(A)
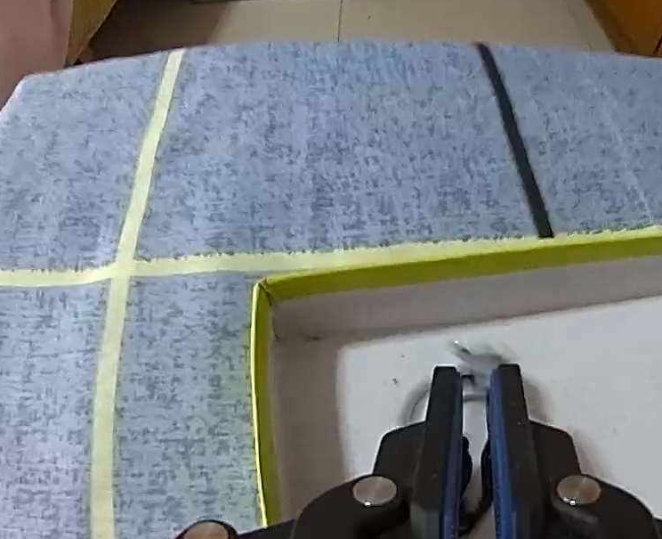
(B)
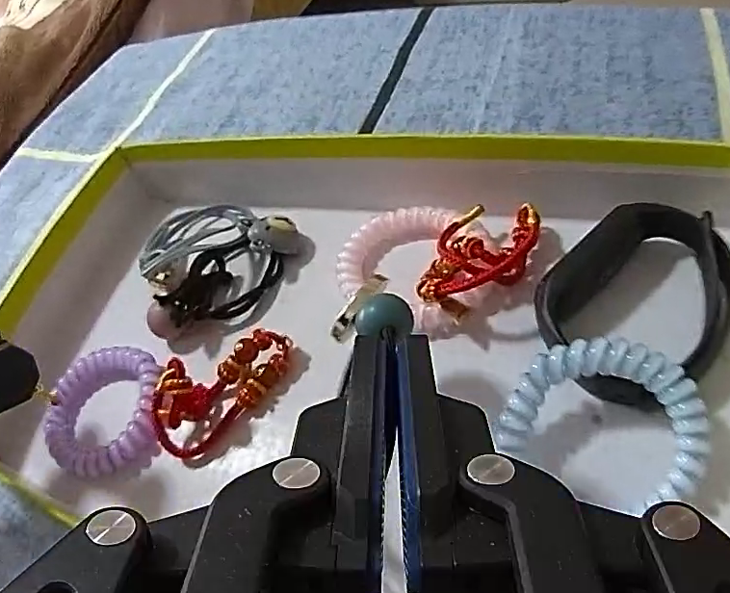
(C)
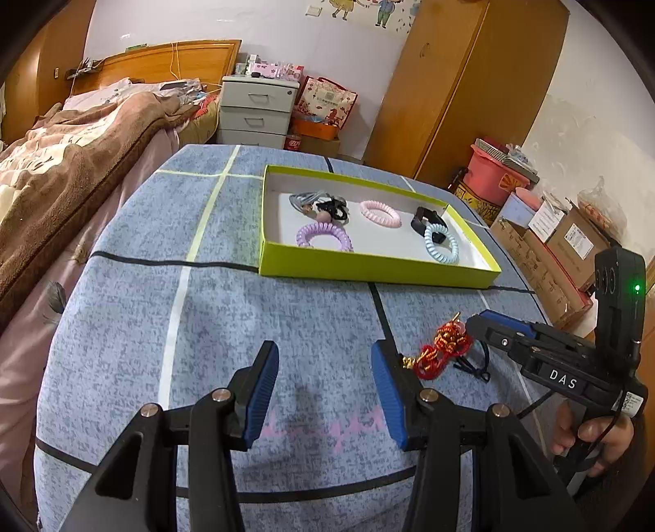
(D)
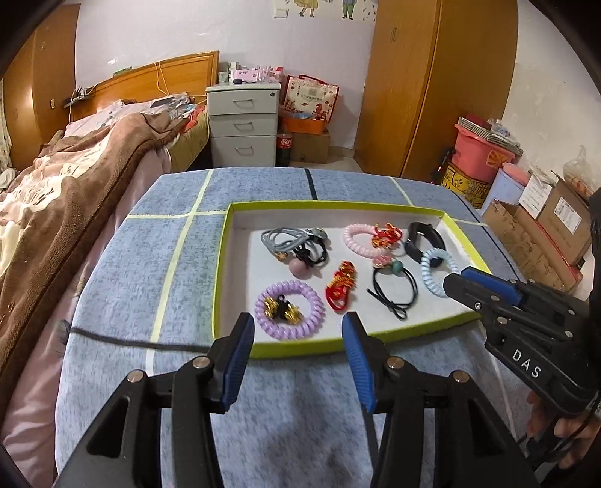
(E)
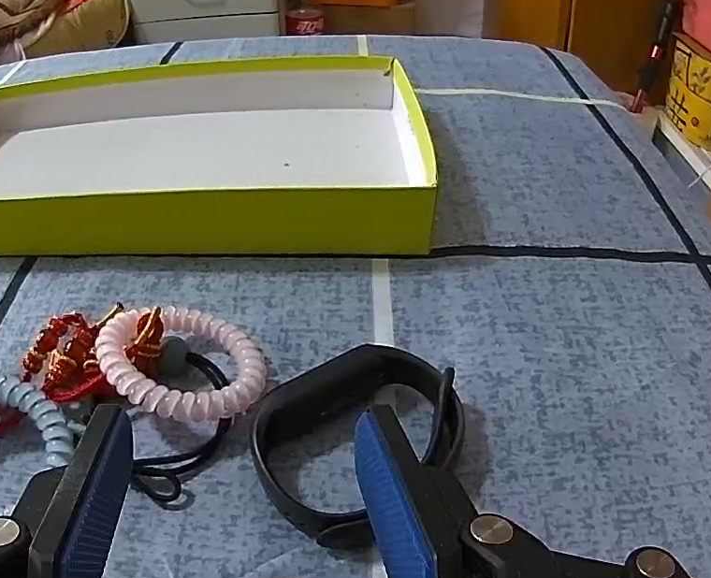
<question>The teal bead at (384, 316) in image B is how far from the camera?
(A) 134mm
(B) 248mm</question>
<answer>(A) 134mm</answer>
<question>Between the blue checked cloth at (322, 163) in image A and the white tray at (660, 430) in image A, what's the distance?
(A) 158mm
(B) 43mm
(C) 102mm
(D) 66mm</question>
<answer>(A) 158mm</answer>
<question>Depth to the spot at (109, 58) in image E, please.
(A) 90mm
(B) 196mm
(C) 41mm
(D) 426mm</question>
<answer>(D) 426mm</answer>
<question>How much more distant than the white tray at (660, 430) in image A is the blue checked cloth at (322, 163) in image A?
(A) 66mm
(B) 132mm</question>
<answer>(A) 66mm</answer>
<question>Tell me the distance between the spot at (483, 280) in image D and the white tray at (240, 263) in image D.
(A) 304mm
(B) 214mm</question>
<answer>(B) 214mm</answer>
